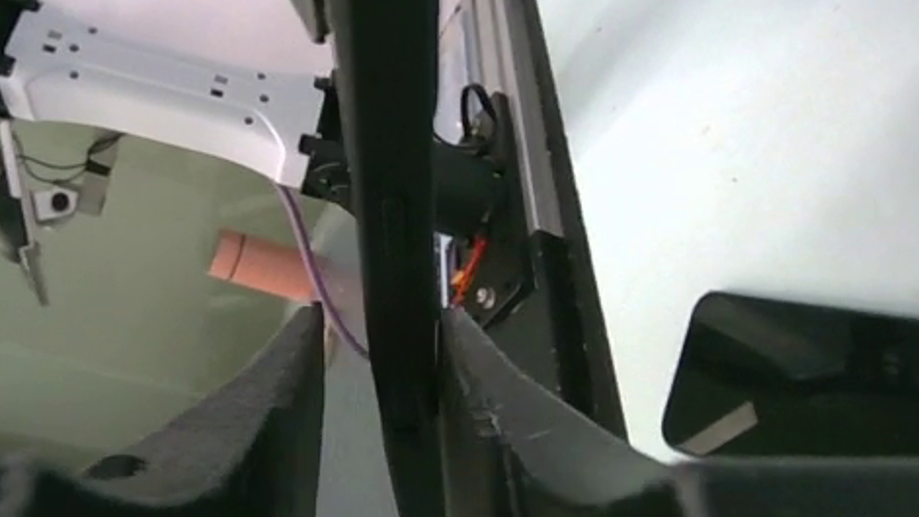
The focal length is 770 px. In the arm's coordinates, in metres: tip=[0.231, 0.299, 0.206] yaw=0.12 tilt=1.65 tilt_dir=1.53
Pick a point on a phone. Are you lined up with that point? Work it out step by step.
Phone: at (828, 379)
Going straight down, the gripper lands: right of the picture
Error right in the picture ≈ -0.020 m
Error up in the picture ≈ 0.064 m
Picture right, in the arm's axes = (cos(yaw), sin(yaw)) = (cos(0.12), sin(0.12)) = (0.993, 0.120)
Picture up, in the arm's axes = (-sin(yaw), cos(yaw)) = (-0.120, 0.993)
Move = error right · picture right + error up · picture up = -0.020 · (0.993, 0.120) + 0.064 · (-0.120, 0.993) = (-0.028, 0.061) m
New position = tip + move = (0.231, 0.299) + (-0.028, 0.061) = (0.203, 0.360) m
Distance to move = √((-0.028)² + 0.061²) = 0.067 m
Lined up (within 0.02 m)? 0.067 ≥ 0.02, so no
